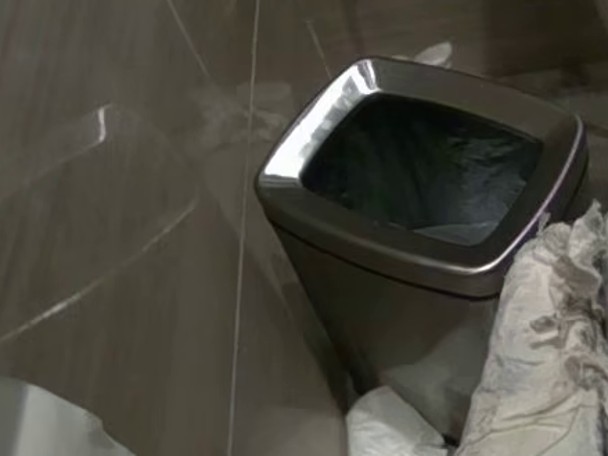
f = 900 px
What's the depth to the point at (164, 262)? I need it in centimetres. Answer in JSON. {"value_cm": 58.2}
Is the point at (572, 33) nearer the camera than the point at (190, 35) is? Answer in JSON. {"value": false}
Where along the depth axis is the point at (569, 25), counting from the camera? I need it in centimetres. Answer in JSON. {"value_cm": 115.9}
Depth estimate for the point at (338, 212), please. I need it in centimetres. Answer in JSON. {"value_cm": 70.8}
